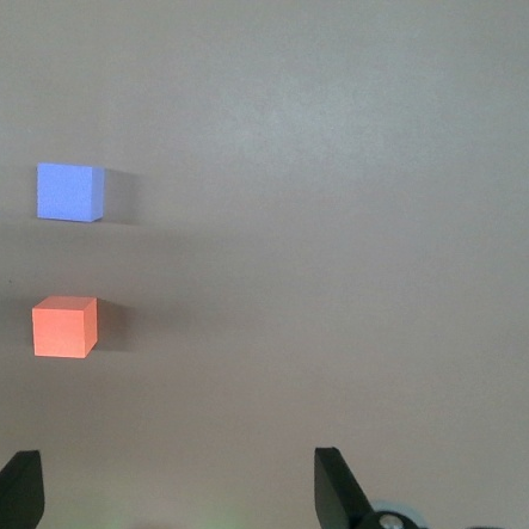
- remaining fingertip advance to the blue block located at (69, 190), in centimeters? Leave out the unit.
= 35.7
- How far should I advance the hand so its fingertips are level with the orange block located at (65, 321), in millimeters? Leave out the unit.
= 379
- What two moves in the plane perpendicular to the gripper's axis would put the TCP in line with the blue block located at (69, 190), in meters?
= left: 0.138; up: 0.126
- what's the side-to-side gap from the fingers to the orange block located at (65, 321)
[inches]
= left: 6.1
